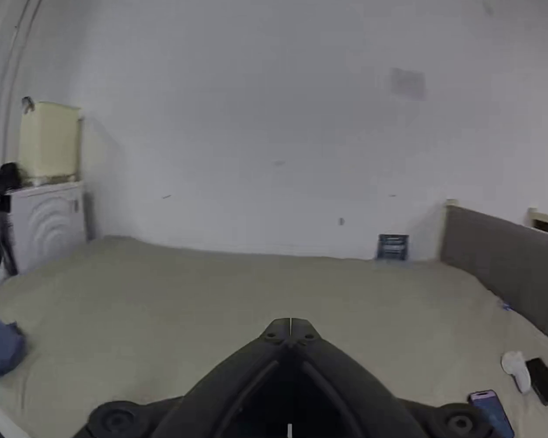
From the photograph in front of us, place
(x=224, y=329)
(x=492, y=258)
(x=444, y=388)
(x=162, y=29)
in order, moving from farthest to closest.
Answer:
(x=162, y=29) → (x=492, y=258) → (x=224, y=329) → (x=444, y=388)

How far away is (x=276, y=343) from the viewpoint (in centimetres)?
8.8

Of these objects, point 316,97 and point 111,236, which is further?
point 111,236

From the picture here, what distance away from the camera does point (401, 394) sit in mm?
382

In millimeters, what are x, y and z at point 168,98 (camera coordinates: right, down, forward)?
(-617, -685, 1246)

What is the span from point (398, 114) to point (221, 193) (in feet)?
3.453

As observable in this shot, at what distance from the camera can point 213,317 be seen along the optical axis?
0.681m

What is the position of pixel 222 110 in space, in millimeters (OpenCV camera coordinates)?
(-281, -578, 1234)

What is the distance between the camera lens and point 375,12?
3.402ft

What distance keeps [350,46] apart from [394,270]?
3.939 feet

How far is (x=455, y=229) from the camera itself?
1.032 m

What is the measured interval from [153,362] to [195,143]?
110.7 cm

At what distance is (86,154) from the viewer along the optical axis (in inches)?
53.65

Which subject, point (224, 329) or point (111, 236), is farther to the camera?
point (111, 236)

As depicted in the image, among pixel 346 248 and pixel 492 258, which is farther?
pixel 346 248

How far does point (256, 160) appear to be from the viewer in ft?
4.159

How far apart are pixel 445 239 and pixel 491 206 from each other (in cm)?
50.0

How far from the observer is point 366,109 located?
3.819ft

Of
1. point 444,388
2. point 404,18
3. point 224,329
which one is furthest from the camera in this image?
point 404,18

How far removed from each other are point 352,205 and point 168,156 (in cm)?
105.2

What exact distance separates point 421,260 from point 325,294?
0.803 metres

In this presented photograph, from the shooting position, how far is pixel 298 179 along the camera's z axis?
1.266 meters

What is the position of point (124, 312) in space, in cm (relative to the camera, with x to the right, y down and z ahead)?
(-45.7, 28.3, 64.0)
